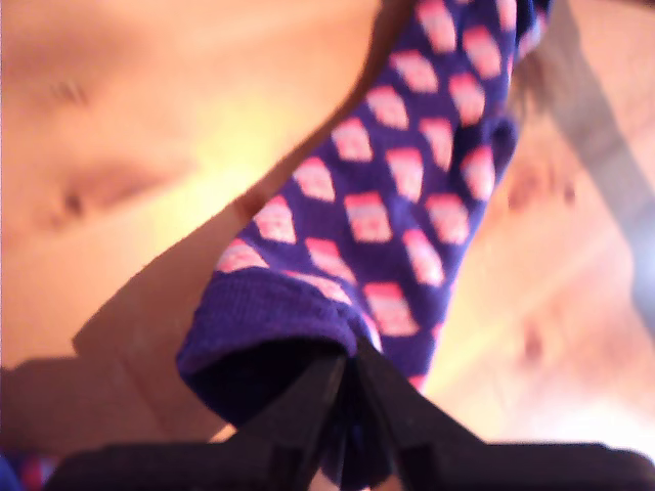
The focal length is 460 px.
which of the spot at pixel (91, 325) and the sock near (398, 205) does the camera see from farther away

The sock near (398, 205)

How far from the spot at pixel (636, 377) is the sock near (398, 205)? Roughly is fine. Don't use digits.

Twenty-five centimetres

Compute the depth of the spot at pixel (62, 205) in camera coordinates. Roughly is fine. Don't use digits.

Seventeen centimetres

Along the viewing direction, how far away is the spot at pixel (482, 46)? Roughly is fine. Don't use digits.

Twenty-three centimetres

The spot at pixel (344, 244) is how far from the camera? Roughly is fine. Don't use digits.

Twenty centimetres

